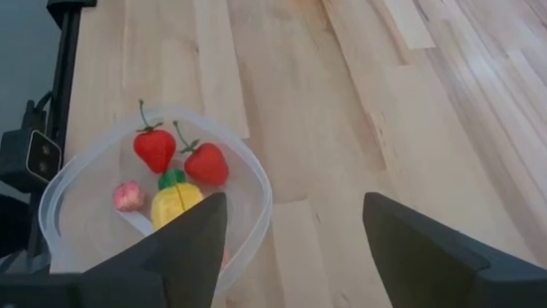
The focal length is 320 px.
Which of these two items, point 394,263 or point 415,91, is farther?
point 415,91

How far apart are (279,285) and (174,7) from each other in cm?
38.4

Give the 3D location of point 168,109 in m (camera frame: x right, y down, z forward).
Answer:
(-0.120, -0.052, 0.368)

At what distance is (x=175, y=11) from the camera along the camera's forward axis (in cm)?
44.0

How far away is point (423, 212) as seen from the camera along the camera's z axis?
0.336 metres

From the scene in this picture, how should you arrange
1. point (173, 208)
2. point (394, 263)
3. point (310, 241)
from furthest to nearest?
point (310, 241), point (173, 208), point (394, 263)

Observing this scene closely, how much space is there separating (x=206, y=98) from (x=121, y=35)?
0.504ft

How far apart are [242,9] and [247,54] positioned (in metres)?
0.084

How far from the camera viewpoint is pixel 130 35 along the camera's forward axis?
0.414 metres

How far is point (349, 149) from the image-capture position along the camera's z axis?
36.2 centimetres

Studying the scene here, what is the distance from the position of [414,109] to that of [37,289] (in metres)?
0.416

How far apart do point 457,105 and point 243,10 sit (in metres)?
0.310

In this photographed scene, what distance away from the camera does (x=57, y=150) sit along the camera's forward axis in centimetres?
31.5

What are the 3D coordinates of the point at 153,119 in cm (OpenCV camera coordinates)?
(-13.5, -4.0, 36.1)

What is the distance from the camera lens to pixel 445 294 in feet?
0.218

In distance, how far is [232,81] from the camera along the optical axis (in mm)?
392

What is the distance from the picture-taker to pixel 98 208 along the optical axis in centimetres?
31.2

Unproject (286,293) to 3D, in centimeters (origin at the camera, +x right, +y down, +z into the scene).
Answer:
(1.2, 12.6, 29.3)

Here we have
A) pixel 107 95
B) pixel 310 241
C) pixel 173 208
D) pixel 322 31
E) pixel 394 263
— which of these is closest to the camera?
pixel 394 263

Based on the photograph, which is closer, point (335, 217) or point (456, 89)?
point (335, 217)

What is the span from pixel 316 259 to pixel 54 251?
0.229 meters

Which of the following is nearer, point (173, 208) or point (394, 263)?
point (394, 263)

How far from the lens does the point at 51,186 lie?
27.9cm
